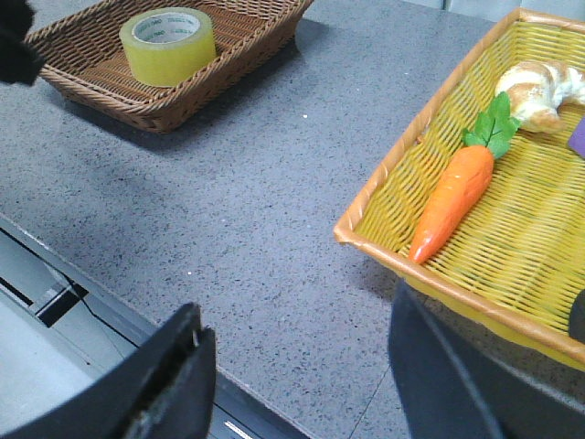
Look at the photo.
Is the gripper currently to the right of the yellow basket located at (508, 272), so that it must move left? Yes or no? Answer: no
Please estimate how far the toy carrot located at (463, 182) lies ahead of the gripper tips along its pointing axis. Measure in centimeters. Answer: 27.4 cm
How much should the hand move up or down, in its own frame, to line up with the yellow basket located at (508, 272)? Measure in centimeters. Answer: 10.3 cm down
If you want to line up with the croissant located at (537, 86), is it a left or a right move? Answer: right
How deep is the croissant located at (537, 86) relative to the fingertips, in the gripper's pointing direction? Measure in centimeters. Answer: 36.0 cm
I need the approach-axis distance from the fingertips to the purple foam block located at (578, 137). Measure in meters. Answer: 0.337 m
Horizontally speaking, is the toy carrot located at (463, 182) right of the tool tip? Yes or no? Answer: yes
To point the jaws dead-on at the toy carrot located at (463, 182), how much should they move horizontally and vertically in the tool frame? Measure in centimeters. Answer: 14.4 cm right, then 4.4 cm down
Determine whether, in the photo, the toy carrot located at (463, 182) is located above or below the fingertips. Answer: above
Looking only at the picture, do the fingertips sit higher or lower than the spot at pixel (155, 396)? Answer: higher
